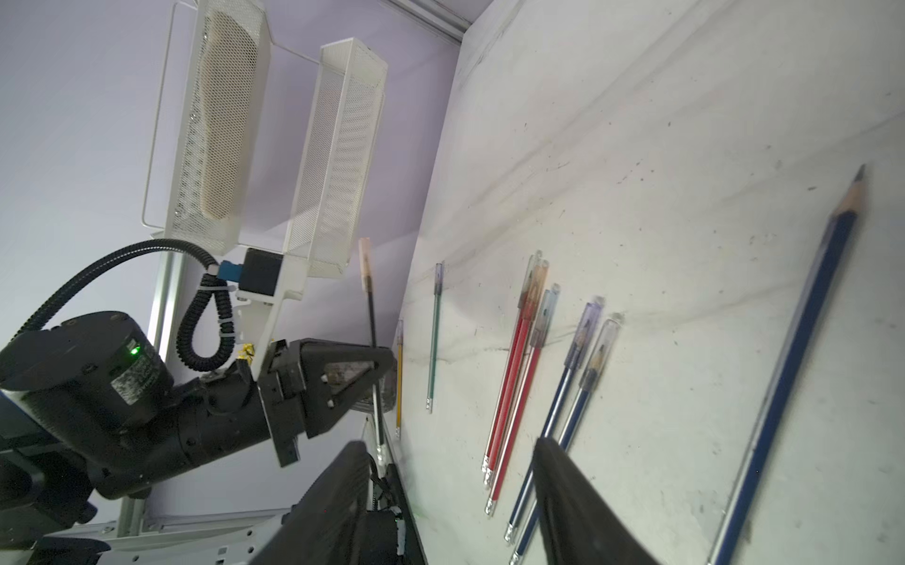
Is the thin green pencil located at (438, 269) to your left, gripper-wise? Yep
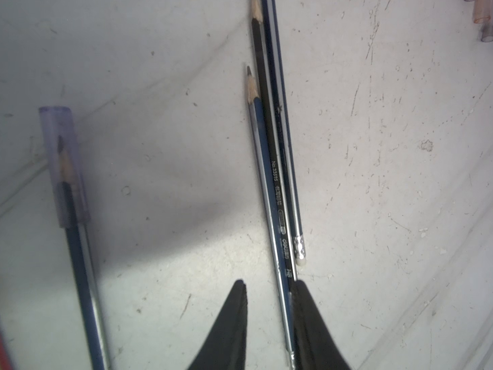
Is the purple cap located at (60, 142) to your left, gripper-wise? Yep
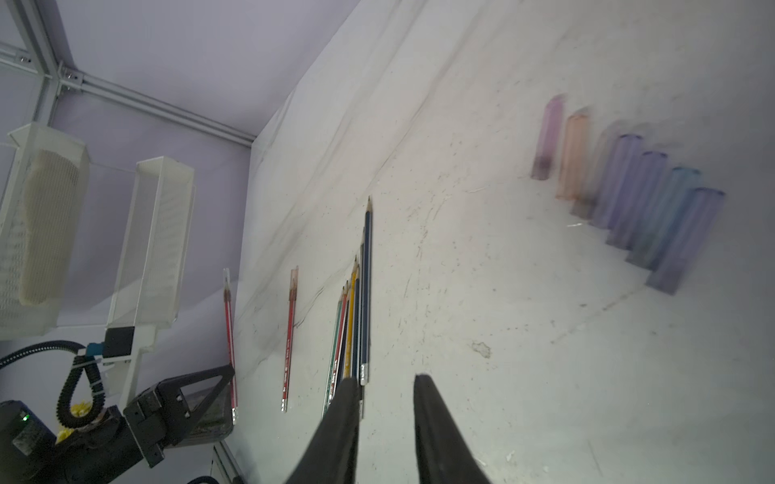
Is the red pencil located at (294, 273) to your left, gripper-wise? Yep
